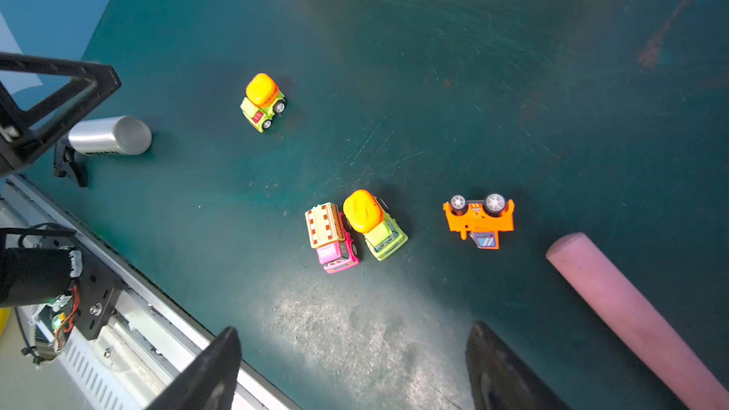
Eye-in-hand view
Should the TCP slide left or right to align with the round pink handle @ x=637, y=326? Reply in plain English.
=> Compared with the jaws, the round pink handle @ x=637, y=326 is off to the right.
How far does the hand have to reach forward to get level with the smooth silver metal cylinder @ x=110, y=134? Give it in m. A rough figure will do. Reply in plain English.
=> Along the gripper's pointing direction, the smooth silver metal cylinder @ x=110, y=134 lies ahead of the fingertips by 0.27 m.
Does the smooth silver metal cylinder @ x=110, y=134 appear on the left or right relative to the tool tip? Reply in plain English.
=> In this image, the smooth silver metal cylinder @ x=110, y=134 sits on the gripper's left.
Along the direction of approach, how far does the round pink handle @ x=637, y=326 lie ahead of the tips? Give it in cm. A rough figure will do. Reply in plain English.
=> In the gripper's forward direction, the gap from the tips to the round pink handle @ x=637, y=326 measures 4 cm.
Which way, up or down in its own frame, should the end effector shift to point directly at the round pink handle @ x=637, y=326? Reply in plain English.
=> For pointing at the round pink handle @ x=637, y=326, the required vertical shift in the tool frame is down.
